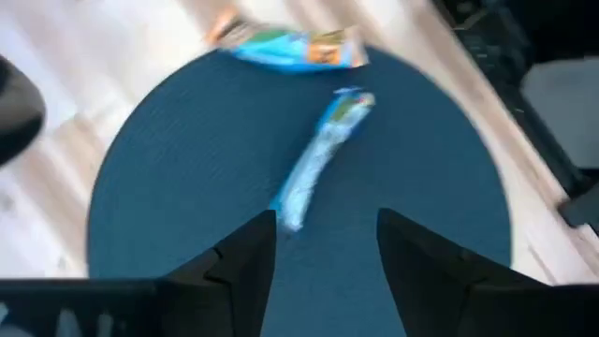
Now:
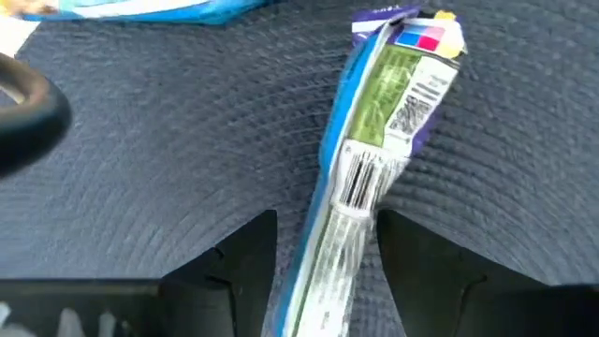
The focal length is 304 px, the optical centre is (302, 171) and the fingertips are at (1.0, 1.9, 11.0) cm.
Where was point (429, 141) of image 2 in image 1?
[356, 132]
